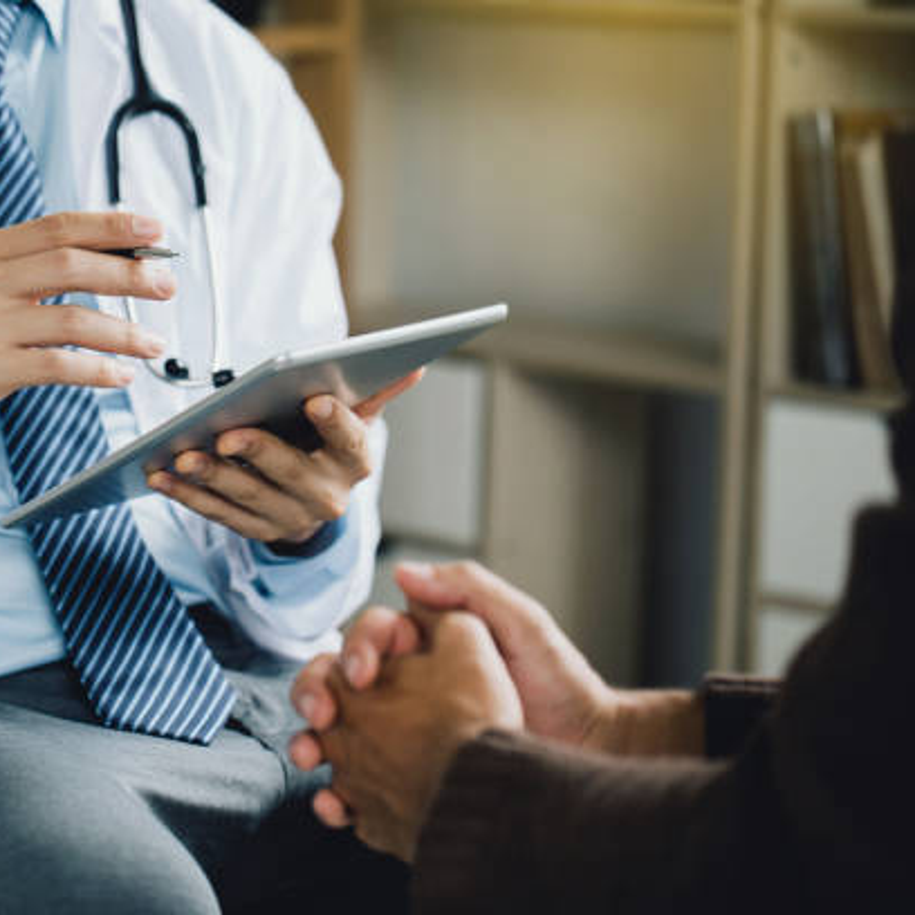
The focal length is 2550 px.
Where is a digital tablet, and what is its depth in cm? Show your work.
Location: (263, 409)
Edge pixels: (3, 521), (501, 306)
Size in the image = sqrt((501 - 3)^2 + (521 - 306)^2) = 542 px
Actual size ≈ 26.5 cm
Distance from the camera = focal length * actual size / size in the image = 2550 * 26.5 / 542 = 124.7 cm
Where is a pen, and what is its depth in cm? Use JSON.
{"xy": [131, 254], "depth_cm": 126.8}
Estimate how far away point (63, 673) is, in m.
1.389
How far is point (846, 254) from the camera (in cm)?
201.8
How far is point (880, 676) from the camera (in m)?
1.019
